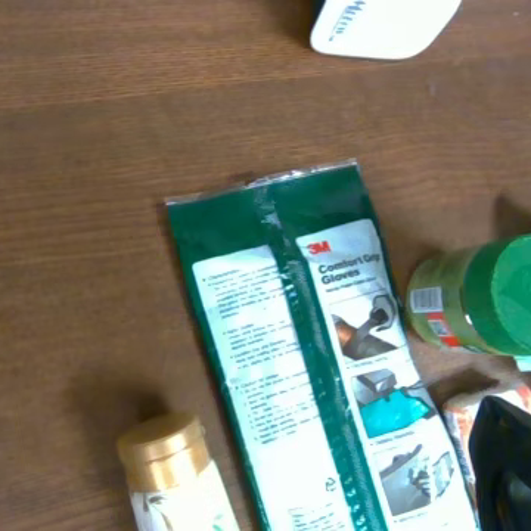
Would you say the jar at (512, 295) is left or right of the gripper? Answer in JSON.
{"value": "right"}
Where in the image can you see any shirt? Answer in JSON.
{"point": null}
